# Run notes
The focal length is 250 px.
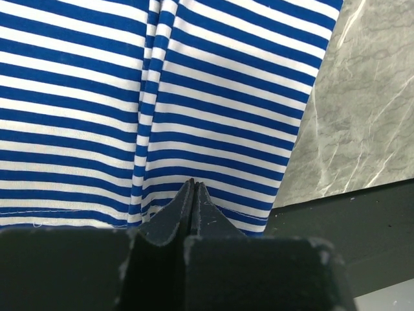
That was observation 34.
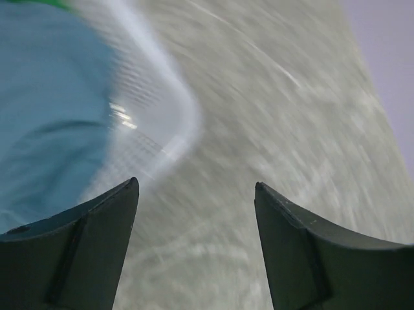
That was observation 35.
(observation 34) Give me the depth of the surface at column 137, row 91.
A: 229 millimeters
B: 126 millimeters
B

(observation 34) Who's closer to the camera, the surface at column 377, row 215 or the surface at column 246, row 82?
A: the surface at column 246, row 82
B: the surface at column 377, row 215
A

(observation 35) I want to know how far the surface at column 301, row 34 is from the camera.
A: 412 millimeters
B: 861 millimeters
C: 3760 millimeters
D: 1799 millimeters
A

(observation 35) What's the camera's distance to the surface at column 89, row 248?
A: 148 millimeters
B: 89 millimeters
B

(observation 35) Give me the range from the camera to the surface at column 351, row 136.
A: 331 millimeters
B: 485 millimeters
B

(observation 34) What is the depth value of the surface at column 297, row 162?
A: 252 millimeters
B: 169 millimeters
B

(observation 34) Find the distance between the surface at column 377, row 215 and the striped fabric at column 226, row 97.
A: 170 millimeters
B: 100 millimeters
A

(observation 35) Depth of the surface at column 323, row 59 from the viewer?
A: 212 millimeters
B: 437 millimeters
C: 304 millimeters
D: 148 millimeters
B

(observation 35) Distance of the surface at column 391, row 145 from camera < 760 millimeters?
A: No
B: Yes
B

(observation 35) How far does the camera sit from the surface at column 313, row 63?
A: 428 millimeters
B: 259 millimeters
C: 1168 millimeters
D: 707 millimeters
A

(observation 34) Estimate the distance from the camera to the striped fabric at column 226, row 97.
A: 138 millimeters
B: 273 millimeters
A

